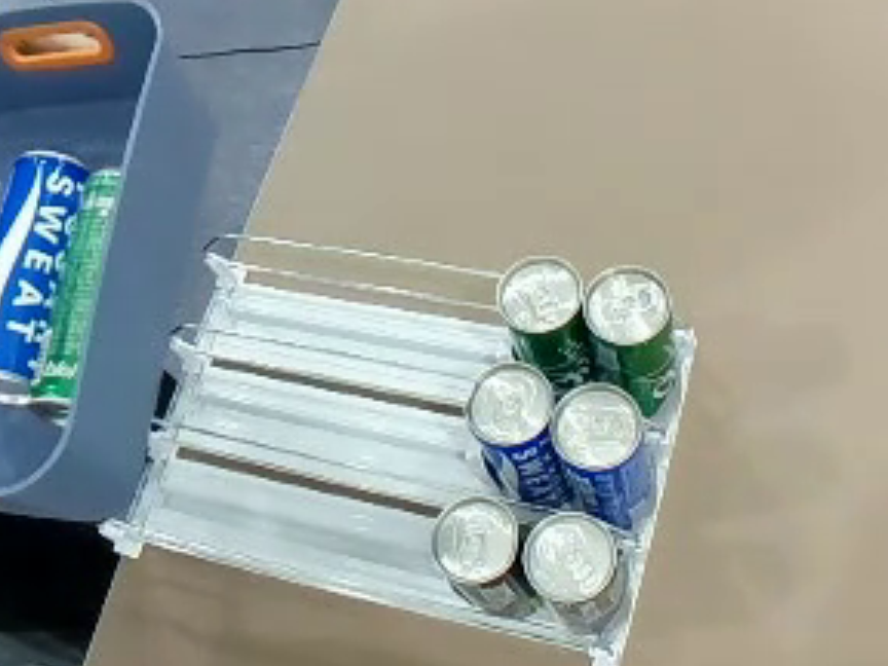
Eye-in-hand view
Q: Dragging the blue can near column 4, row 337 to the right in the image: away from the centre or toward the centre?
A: toward the centre
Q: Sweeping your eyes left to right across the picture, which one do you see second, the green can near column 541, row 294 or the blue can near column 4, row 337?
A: the green can
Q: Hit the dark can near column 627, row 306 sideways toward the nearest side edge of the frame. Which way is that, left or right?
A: right
